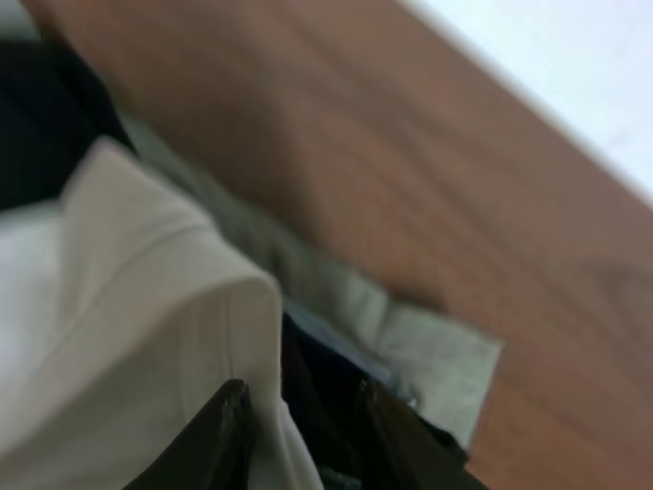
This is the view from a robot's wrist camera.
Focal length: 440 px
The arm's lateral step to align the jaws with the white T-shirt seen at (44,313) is 87 mm left.
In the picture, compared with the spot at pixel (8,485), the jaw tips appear higher.
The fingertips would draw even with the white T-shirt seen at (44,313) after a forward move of 51 mm.
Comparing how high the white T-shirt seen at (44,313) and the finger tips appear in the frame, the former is higher.
